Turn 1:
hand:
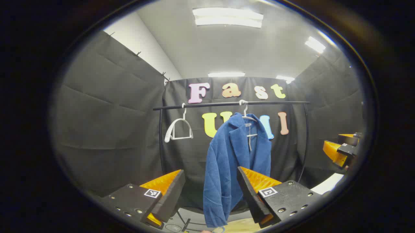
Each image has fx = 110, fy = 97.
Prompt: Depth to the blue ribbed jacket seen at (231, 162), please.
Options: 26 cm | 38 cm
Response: 38 cm

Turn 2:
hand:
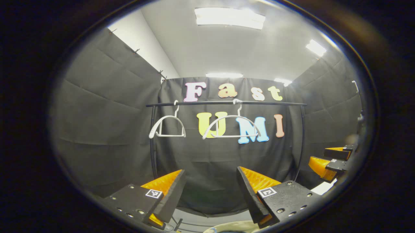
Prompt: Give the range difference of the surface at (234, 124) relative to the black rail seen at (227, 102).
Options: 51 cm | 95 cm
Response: 51 cm

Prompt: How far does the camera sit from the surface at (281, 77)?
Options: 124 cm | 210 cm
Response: 210 cm

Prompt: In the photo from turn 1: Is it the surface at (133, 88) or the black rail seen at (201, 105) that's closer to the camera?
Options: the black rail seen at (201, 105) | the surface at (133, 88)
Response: the black rail seen at (201, 105)

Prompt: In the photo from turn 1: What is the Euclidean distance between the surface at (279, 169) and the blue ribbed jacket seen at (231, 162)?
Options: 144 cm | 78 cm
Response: 78 cm

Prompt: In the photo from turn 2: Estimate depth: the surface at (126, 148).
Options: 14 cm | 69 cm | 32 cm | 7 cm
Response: 69 cm

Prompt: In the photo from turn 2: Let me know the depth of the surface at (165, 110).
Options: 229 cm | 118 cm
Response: 118 cm

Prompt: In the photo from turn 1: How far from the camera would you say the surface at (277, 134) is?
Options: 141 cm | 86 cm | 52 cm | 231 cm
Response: 86 cm

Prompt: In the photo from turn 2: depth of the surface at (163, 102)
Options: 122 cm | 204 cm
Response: 122 cm

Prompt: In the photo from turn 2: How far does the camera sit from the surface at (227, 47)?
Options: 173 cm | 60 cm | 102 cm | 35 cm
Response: 173 cm

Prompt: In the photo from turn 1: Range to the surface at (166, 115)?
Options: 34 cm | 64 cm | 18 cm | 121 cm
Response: 121 cm

